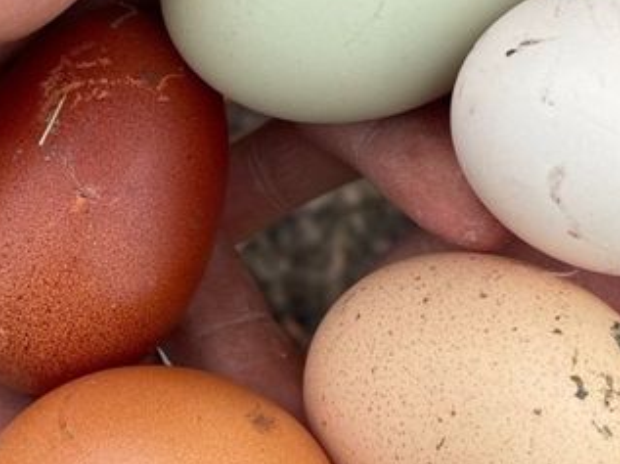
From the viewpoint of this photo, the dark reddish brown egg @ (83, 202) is 29.2 cm away.
